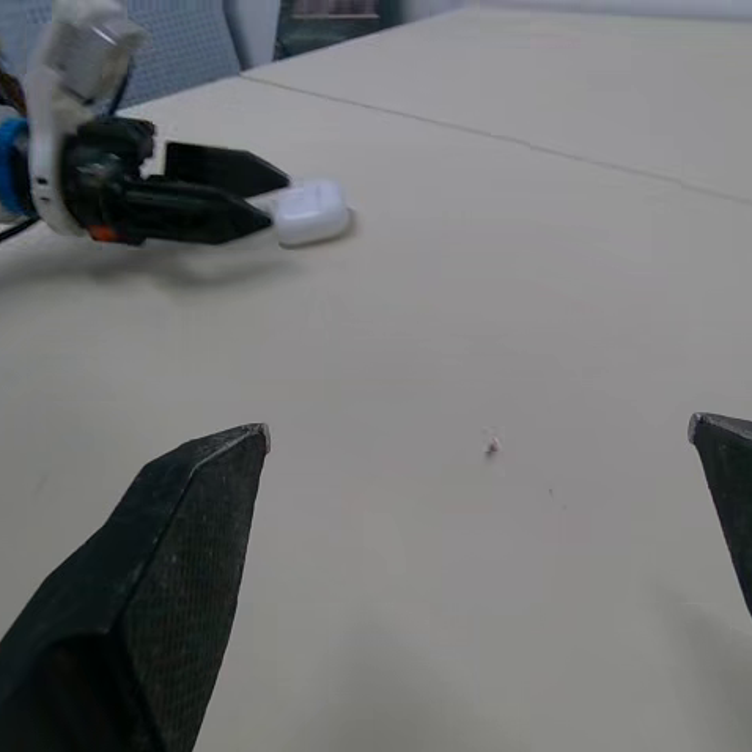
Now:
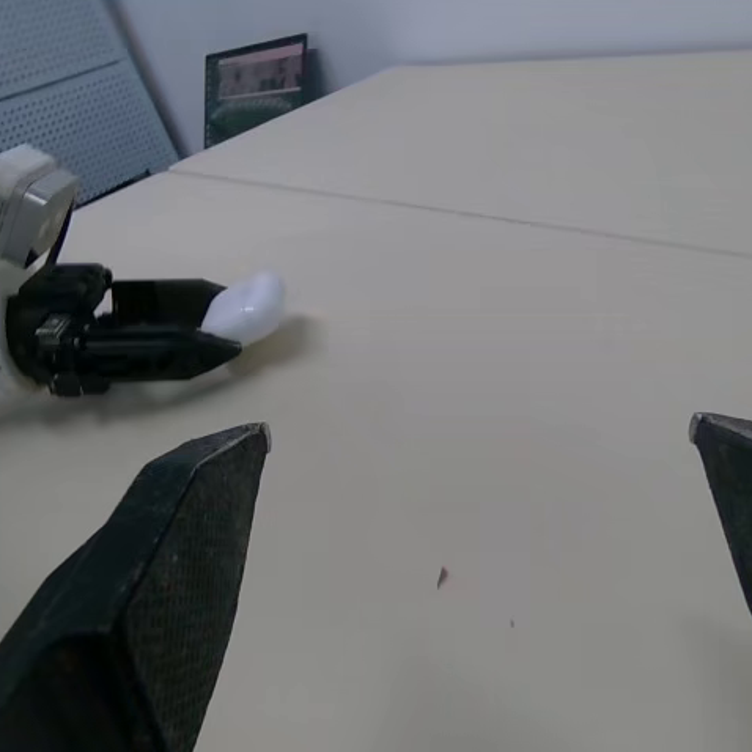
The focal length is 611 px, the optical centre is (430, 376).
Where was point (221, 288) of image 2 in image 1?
[279, 177]
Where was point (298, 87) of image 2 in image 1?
[375, 14]
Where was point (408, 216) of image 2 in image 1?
[467, 144]
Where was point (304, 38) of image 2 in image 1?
out of view
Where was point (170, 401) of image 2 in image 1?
[210, 279]
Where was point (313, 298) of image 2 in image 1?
[362, 206]
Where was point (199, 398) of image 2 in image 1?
[238, 280]
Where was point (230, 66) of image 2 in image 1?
out of view
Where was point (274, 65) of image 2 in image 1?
out of view
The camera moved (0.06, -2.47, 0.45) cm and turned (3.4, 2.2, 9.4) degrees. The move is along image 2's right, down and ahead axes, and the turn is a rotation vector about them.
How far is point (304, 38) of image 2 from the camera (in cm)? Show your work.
In image 1: out of view, so can't triangulate
Depth by eye ≈ 95.4 cm
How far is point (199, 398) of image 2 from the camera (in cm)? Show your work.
In image 1: (238, 280)
Lens distortion: small
Without the rotation = (238, 280) rotated by (-3.4, -2.2, -9.4) degrees = (203, 350)
Parallax in y = 350 − 398 = -48 px
Pixels from centre = 350 − 376 = -26 px
Depth = (focal length × move down − pixels from centre × move ahead) ÷ parallax = (611 × (-2.47) − (-26) × 0.45) ÷ (-48) = (-1509.17 − (-11.7)) ÷ (-48) = -1497.47 ÷ (-48) = 31.2 cm
